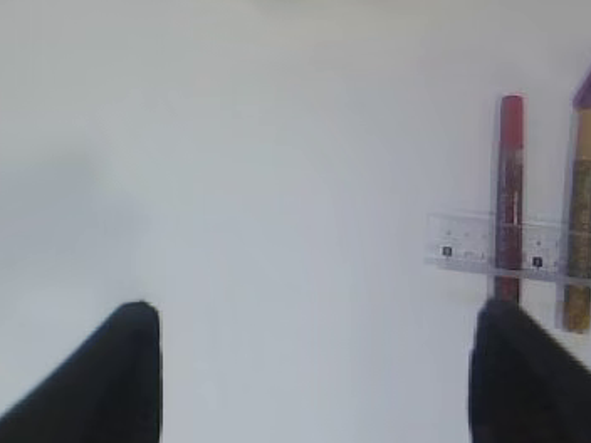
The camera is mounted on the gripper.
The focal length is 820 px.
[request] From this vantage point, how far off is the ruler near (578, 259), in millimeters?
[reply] about 465 millimeters
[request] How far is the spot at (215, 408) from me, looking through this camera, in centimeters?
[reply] about 46.2 centimeters
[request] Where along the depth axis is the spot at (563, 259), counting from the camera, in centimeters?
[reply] about 46.7 centimeters
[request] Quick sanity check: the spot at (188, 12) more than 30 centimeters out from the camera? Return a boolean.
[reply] true
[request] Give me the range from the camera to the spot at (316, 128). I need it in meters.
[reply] about 0.493 meters
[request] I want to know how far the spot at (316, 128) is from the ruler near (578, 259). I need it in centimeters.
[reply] about 16.6 centimeters
